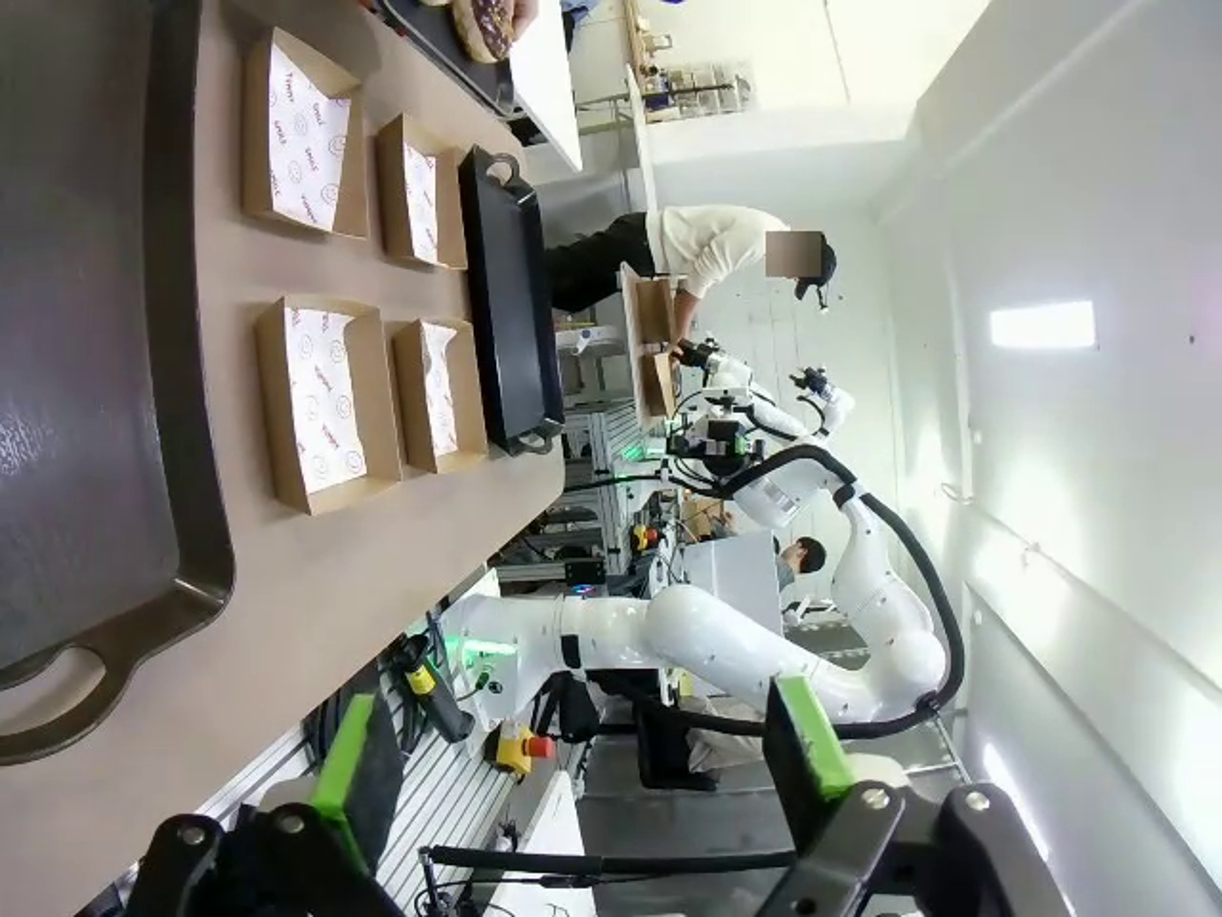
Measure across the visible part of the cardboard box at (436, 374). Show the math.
True span ≈ 15.6 cm
Opposite edges: (429, 319), (450, 472)
Span in pixels = √((450 - 429)² + (472 - 319)²) = 154 px
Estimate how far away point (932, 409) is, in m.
4.256
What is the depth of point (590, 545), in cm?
254.7
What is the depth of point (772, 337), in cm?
466.0
